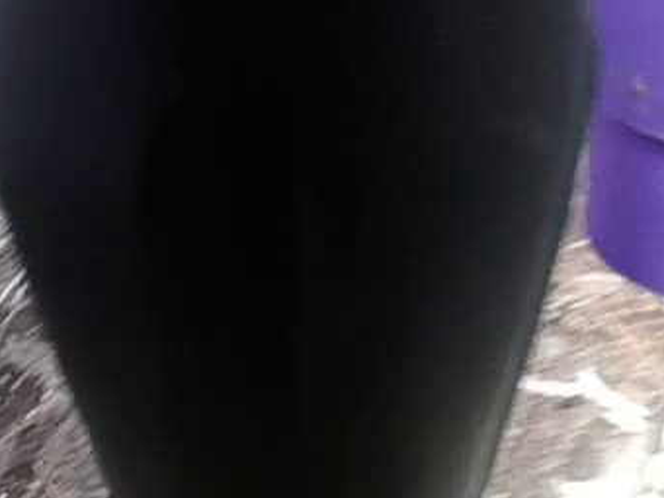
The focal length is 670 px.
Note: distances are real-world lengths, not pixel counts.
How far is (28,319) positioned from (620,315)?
22.5cm

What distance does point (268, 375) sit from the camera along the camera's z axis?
0.044 m

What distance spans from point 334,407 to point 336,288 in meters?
0.010

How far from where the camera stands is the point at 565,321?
246 millimetres

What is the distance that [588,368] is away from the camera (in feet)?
0.774

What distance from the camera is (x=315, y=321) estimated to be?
4.1 cm

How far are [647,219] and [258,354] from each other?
38mm

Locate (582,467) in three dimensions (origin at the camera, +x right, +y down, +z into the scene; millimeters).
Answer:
(87, 77, 215)

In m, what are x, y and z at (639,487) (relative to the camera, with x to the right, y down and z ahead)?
(0.109, 0.086, 0.212)

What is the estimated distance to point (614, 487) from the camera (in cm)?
21.1

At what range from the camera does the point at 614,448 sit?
0.219m

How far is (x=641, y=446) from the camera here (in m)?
0.220

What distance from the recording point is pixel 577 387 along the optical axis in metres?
0.232

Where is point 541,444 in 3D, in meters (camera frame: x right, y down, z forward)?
(0.073, 0.068, 0.219)

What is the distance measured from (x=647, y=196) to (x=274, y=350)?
37 mm

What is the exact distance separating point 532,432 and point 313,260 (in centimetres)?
20.6

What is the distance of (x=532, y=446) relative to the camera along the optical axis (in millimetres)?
218
